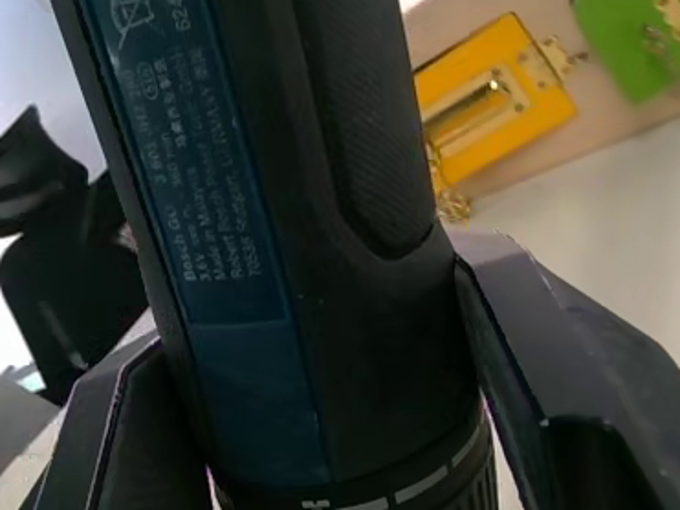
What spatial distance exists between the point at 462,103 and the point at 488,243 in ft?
1.216

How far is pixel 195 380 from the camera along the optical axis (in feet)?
0.251

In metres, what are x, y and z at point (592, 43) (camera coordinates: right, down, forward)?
(0.131, -0.110, 0.391)

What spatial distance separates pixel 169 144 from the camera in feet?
0.216

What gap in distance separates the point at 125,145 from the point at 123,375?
0.025 m

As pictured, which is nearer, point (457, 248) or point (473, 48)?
point (457, 248)

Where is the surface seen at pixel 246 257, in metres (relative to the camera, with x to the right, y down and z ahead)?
(-0.009, 0.000, 0.068)

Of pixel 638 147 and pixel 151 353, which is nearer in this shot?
pixel 151 353

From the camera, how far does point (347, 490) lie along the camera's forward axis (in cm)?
7.8

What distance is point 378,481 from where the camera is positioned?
0.255ft

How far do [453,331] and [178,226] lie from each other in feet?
0.104

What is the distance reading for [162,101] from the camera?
0.065m

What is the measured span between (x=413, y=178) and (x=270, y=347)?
0.022 meters

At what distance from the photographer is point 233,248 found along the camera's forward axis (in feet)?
0.224

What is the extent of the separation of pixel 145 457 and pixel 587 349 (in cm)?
4.3

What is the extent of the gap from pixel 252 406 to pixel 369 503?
1.7 centimetres

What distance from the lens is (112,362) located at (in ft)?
0.268

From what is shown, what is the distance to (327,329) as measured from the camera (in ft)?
0.233

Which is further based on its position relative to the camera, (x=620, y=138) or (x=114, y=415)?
(x=620, y=138)

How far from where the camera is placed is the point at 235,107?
6.4 centimetres

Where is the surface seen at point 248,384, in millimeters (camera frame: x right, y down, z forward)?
(-10, 13, 74)
